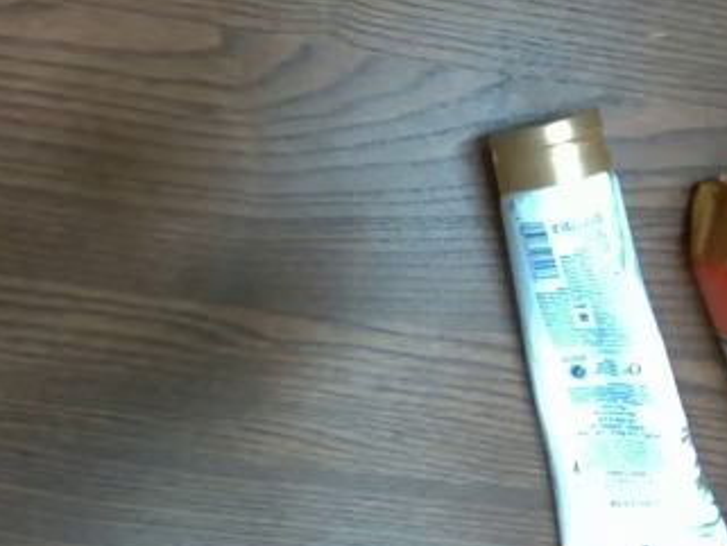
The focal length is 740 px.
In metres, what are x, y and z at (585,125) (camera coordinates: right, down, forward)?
(0.096, -0.064, 0.317)

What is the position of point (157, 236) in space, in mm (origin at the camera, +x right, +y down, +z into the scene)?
(-92, -16, 328)

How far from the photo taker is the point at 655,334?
323 millimetres

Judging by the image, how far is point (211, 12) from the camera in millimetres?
318

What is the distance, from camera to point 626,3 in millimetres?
334

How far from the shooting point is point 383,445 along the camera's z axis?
349mm

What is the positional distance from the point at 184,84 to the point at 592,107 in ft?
0.612

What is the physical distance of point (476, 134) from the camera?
335mm

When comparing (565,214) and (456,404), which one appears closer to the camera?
(565,214)

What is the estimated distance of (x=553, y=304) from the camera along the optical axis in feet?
1.064

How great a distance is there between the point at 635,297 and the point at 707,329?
62 millimetres

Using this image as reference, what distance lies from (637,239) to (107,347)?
25.0 cm

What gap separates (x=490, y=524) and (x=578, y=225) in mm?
151

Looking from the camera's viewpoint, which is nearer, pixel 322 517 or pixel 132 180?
pixel 132 180

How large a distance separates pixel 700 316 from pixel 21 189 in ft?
1.052

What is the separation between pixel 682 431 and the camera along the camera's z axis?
1.052 ft

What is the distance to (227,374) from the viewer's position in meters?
0.339

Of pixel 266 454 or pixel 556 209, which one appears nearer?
pixel 556 209

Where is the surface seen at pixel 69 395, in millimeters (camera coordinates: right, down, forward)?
(-133, 55, 334)

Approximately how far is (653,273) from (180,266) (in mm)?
221

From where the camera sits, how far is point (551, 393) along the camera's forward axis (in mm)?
337
